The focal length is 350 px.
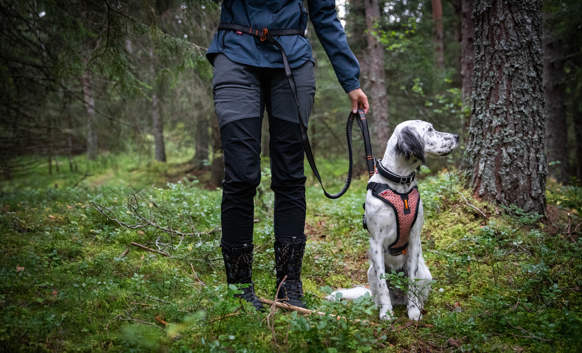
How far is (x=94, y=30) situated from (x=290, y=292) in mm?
4427

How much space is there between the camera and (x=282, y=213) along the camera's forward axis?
2402 millimetres

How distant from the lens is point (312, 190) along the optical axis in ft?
26.4

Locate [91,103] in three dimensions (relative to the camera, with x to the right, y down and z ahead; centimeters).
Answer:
(-718, -262, 1262)

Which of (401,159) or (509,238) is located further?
(509,238)

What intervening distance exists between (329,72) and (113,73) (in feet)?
34.0

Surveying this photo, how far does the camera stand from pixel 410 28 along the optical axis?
10.5m

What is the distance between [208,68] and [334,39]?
2359 millimetres

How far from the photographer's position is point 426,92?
11.1m

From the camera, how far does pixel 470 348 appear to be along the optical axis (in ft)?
5.97

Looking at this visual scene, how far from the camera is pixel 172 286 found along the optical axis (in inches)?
92.5

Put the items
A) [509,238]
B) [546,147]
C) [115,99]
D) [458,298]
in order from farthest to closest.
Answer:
[546,147], [115,99], [509,238], [458,298]

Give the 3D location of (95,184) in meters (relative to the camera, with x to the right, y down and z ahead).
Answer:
(-6.07, 0.26, 10.89)

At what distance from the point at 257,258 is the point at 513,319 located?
200 cm

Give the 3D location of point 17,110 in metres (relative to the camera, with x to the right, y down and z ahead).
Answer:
(-4.36, -1.05, 5.58)

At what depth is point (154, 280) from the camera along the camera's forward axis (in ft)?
8.20

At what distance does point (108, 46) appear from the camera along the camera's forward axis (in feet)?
12.6

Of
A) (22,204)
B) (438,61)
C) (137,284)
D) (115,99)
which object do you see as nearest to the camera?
(137,284)

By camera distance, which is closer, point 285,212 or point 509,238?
point 285,212

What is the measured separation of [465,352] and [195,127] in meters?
10.0

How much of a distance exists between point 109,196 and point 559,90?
11380 mm

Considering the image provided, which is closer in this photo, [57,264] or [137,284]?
[137,284]

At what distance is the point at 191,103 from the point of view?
310 inches
